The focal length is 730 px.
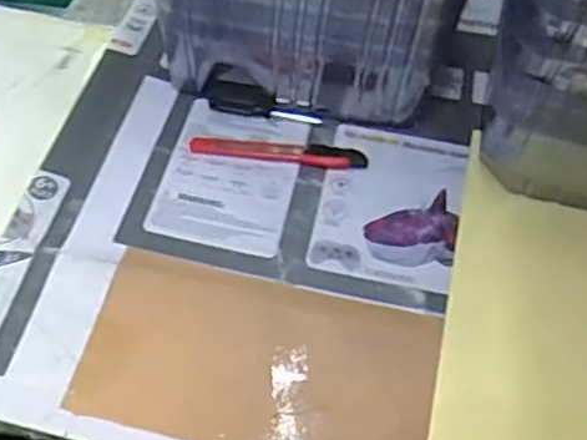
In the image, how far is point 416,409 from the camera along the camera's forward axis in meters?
0.417

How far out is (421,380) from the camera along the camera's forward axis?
1.400ft

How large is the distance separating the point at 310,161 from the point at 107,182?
0.142 m

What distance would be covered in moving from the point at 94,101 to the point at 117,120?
0.025 metres

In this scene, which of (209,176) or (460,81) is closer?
(209,176)

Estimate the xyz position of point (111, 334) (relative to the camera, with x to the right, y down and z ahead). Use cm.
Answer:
(-10.8, 6.8, 42.6)

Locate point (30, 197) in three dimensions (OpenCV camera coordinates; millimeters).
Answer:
(-175, -15, 476)

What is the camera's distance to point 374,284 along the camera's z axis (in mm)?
463

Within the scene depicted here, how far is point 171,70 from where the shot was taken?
0.544 meters

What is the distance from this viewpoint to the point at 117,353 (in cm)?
41.9

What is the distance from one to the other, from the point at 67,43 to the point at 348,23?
23.5 centimetres

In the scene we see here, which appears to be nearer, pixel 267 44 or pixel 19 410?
pixel 19 410

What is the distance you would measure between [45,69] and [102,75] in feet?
0.151

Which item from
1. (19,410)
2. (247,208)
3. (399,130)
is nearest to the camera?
(19,410)

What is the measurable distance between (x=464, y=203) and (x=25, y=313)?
0.966 feet

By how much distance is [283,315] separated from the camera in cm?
44.8

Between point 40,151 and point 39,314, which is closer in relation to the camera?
point 39,314

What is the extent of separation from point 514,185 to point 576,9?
140mm

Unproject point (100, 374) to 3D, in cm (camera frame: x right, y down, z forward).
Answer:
(-11.1, 8.9, 41.2)

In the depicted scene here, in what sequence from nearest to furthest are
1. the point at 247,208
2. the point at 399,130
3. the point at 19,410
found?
the point at 19,410 → the point at 247,208 → the point at 399,130

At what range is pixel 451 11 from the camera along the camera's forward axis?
1.577ft

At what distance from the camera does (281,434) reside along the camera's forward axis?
40.0 centimetres

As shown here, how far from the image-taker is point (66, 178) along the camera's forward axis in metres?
0.489
